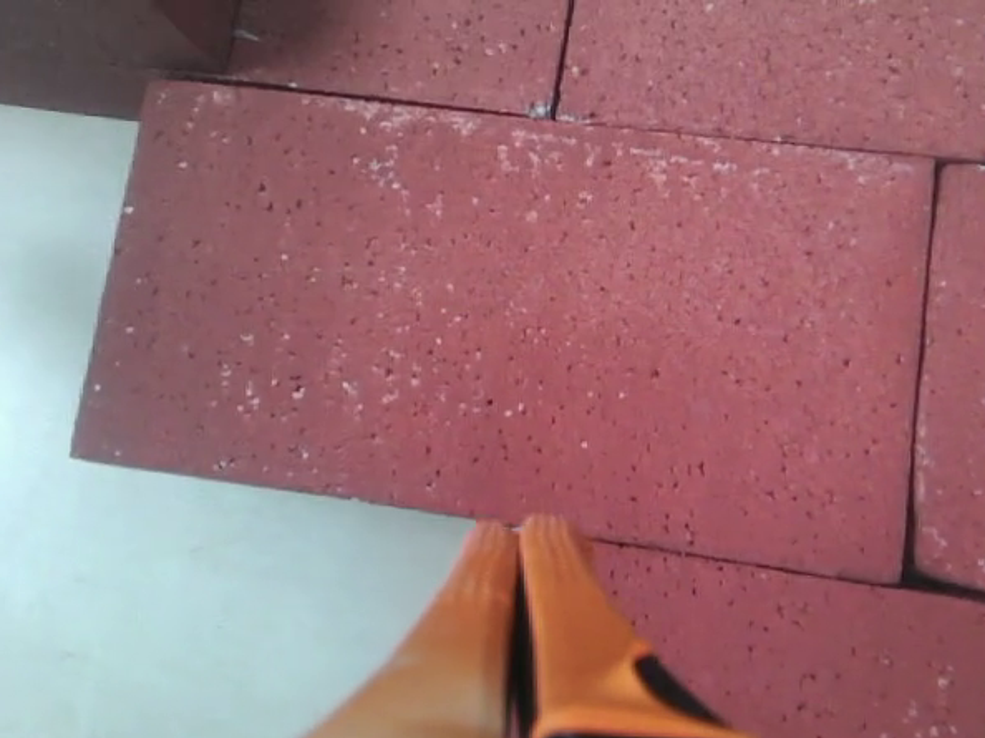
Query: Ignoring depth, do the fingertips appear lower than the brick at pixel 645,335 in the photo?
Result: yes
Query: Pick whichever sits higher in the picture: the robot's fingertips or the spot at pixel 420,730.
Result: the robot's fingertips
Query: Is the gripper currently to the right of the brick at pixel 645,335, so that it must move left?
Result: no
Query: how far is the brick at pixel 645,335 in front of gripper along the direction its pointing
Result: 12.1 cm
